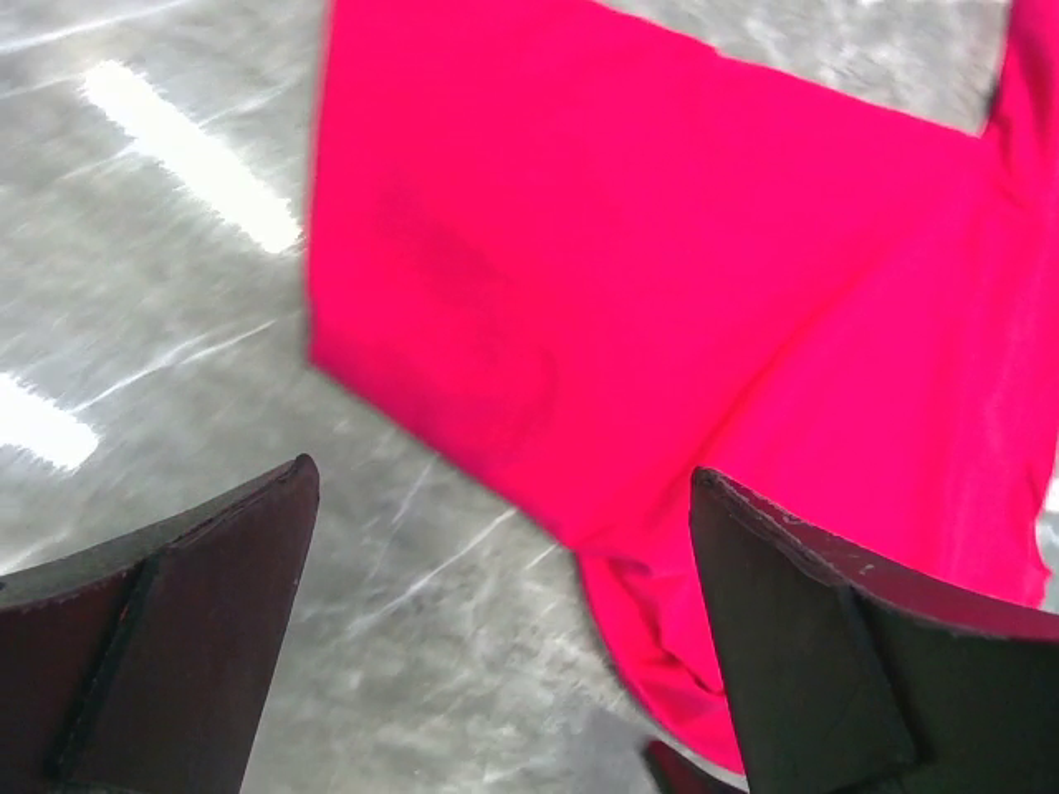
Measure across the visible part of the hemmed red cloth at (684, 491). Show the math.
True size ≈ 36.2 cm
Endpoints: (684, 37), (684, 740)
Size in the image = 740 − 37 = 703 px
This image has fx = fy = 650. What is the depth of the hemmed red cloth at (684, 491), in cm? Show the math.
Depth = focal length × true size ÷ size in the image = 650 × 36.2 ÷ 703 = 33.5 cm
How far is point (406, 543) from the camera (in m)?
0.280
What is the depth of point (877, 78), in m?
0.373
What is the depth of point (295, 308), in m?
0.244
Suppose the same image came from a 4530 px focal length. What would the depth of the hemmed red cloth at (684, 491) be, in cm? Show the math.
Depth = focal length × true size ÷ size in the image = 4530 × 36.2 ÷ 703 = 233.3 cm
